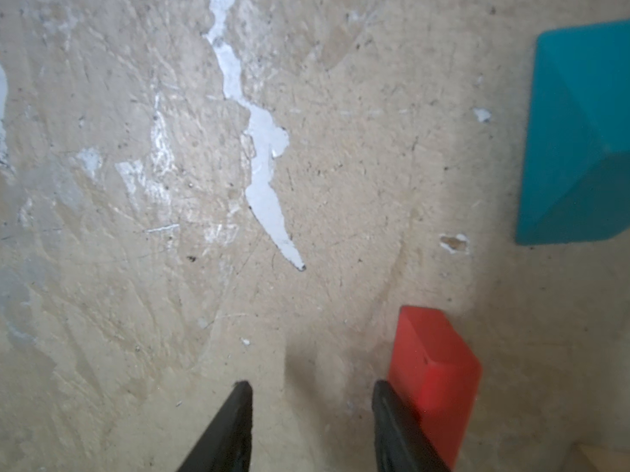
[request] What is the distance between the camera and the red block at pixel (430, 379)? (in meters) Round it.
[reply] 0.08m
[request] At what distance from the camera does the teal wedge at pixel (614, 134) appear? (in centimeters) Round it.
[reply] 7cm
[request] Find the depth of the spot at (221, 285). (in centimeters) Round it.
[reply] 11cm
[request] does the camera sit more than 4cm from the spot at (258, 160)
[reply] yes
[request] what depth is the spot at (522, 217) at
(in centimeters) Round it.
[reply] 9cm
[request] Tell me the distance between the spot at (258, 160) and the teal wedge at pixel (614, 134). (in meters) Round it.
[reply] 0.09m
